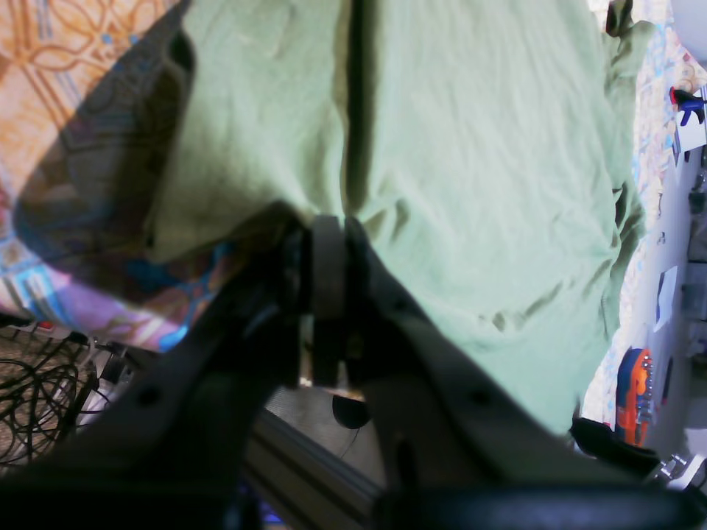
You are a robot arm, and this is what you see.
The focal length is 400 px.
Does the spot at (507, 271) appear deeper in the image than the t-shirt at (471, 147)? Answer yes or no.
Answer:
Yes
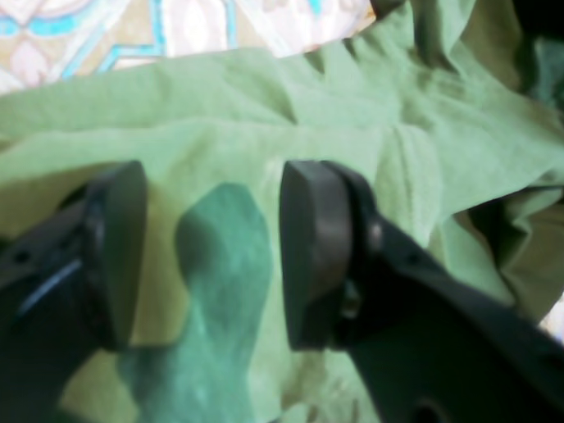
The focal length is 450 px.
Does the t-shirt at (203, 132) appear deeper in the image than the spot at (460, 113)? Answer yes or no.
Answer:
No
